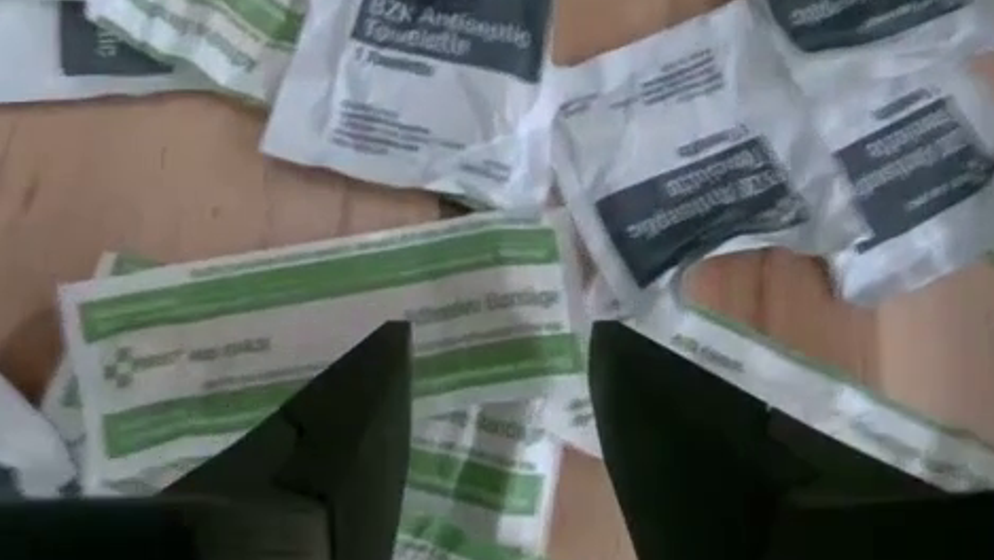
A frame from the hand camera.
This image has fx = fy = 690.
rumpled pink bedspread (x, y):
rumpled pink bedspread not visible
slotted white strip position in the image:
not visible
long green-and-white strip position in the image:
column 321, row 334
